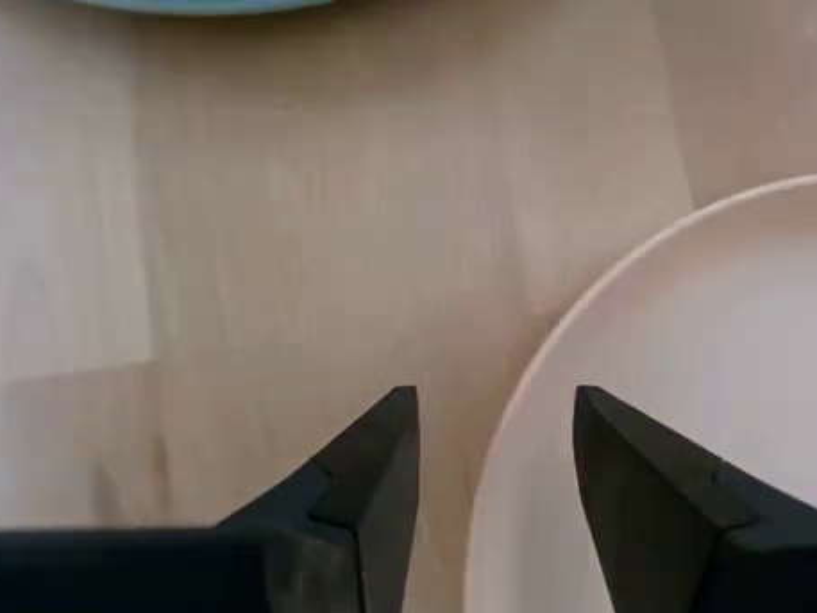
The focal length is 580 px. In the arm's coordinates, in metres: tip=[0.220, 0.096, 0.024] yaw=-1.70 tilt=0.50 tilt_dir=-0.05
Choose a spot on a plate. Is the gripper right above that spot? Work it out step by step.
Plate: at (800, 327)
Where the gripper would land: (495, 418)
Gap right in the image: about 0.076 m
Gap up in the image: about 0.021 m
Image right, in the arm's axes = (cos(yaw), sin(yaw)) = (cos(-1.70), sin(-1.70)) = (-0.129, -0.992)
Image up, in the arm's axes = (-sin(yaw), cos(yaw)) = (0.992, -0.129)
Move = gap right * image right + gap up * image up = 0.076 * (-0.129, -0.992) + 0.021 * (0.992, -0.129) = (0.011, -0.078) m
Goal = tip + move = (0.220, 0.096) + (0.011, -0.078) = (0.231, 0.018) m
Distance to move = sqrt(0.011^2 + (-0.078)^2) = 0.079 m
Lined up (within 0.02 m)? 0.079 >= 0.02, so no
